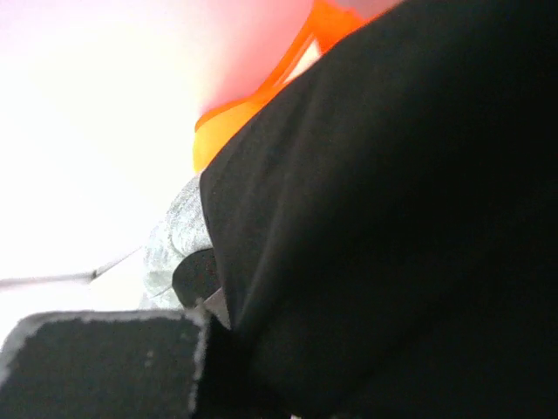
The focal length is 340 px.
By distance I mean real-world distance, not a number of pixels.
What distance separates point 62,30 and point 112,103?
9.7cm

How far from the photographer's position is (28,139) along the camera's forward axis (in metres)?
0.38

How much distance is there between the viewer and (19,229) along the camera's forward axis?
0.58 m

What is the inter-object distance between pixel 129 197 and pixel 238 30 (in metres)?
0.38

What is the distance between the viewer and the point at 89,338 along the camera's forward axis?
0.03 metres

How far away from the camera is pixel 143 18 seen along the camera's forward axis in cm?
28.2

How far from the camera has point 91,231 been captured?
26.74 inches

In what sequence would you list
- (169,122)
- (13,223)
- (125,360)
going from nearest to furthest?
(125,360), (169,122), (13,223)

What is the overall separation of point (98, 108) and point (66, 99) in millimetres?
31

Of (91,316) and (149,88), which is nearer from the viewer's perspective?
(91,316)

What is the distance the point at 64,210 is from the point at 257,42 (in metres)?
0.44

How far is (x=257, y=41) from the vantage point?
0.34 m

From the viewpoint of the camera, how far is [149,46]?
309 millimetres

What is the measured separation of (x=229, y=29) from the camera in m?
0.32

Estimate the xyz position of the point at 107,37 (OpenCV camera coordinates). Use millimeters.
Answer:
(-150, -149, 289)

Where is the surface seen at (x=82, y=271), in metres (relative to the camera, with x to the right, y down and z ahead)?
(-0.554, 0.163, 0.932)

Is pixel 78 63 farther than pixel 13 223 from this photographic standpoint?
No

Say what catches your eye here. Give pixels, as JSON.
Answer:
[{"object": "black garment", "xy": [392, 218]}]
